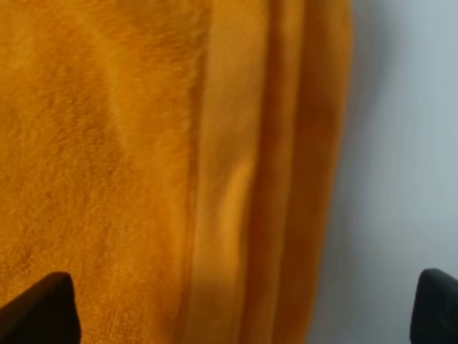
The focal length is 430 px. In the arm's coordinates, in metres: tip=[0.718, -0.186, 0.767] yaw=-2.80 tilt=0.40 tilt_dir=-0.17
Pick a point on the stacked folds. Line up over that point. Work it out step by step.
Stacked folds: pixel (236, 179)
Where the gripper would land: (249, 266)
Gap right in the image: about -0.005 m
Gap up in the image: about 0.025 m
Image right, in the arm's axes = (cos(yaw), sin(yaw)) = (cos(-2.80), sin(-2.80)) = (-0.942, -0.335)
Image up, in the arm's axes = (-sin(yaw), cos(yaw)) = (0.335, -0.942)
Move = gap right * image right + gap up * image up = -0.005 * (-0.942, -0.335) + 0.025 * (0.335, -0.942) = (0.013, -0.022) m
New position = tip + move = (0.718, -0.186) + (0.013, -0.022) = (0.731, -0.208) m
Length of the move = sqrt(0.013^2 + (-0.022)^2) = 0.026 m
Lined up already (within 0.02 m)? 0.026 >= 0.02, so no
